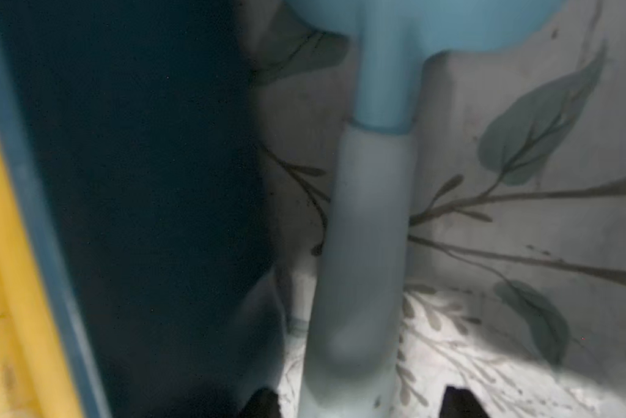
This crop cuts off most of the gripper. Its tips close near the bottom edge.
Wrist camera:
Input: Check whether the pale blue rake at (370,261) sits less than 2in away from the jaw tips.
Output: Yes.
